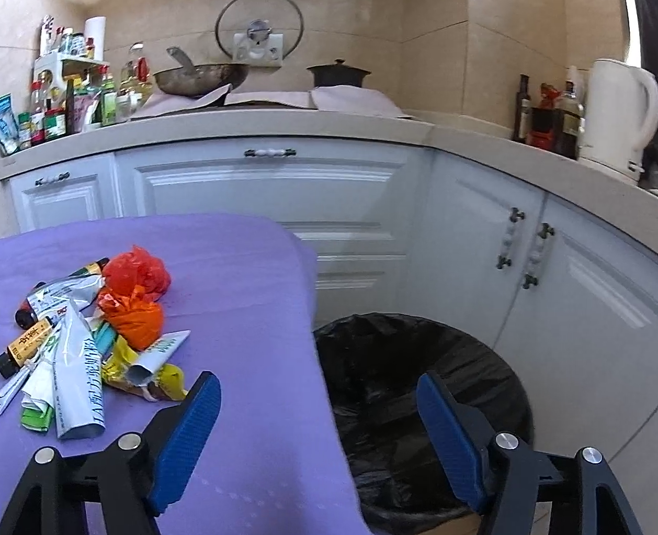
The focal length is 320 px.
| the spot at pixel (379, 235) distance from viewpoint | 87.1 cm |
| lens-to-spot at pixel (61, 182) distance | 60.4 cm |
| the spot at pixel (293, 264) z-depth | 36.2 cm |
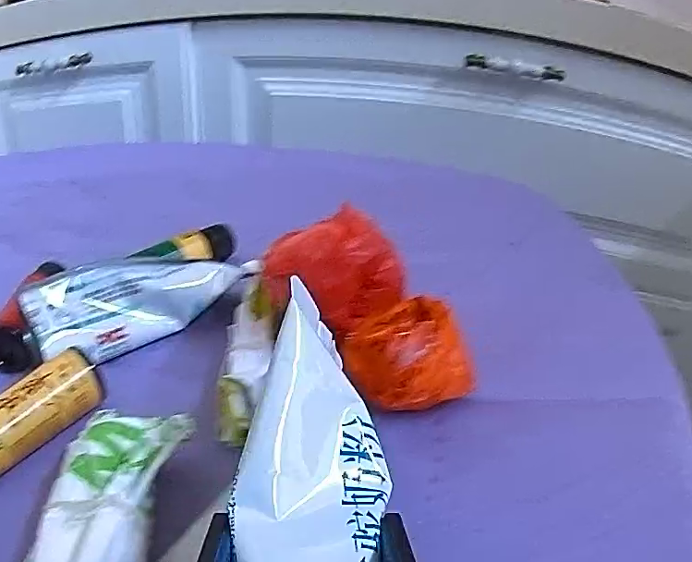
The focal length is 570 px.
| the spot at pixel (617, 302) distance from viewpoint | 28.4 cm |
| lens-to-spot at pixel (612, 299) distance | 28.6 cm |
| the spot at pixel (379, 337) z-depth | 18.1 cm |
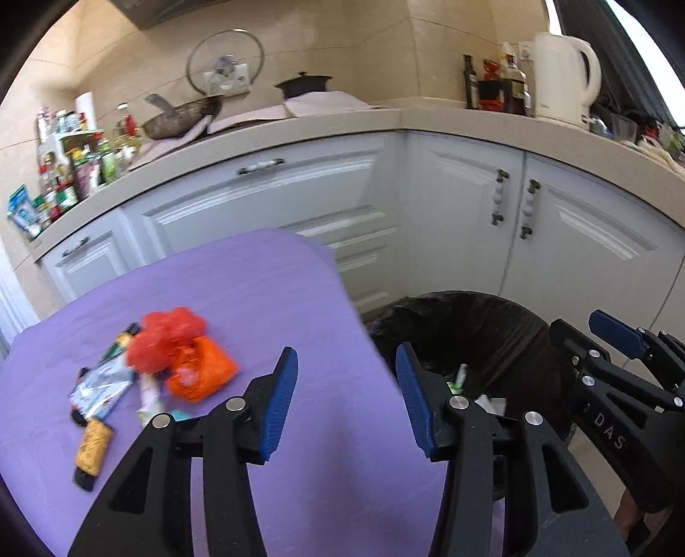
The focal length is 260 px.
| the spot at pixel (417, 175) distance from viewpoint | 69.0 cm |
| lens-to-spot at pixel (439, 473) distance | 11.0 cm |
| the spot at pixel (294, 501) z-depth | 10.7 cm |
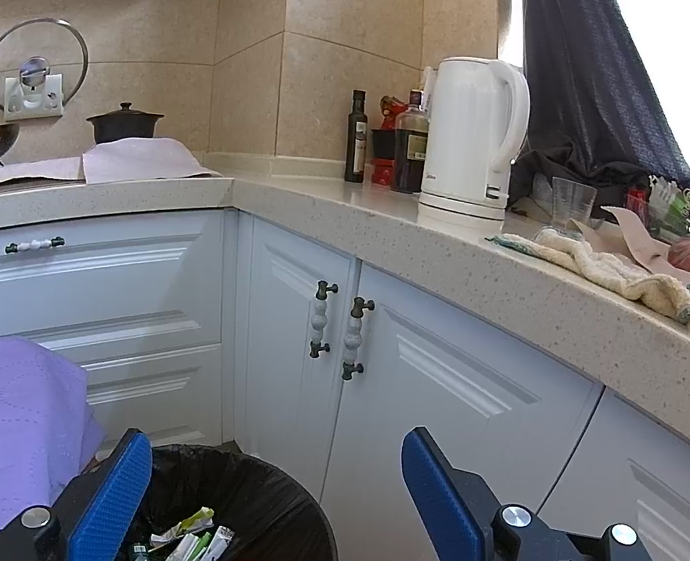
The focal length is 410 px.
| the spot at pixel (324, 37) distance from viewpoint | 88.6 cm |
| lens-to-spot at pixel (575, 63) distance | 77.5 cm |
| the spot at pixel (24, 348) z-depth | 39.1 cm |
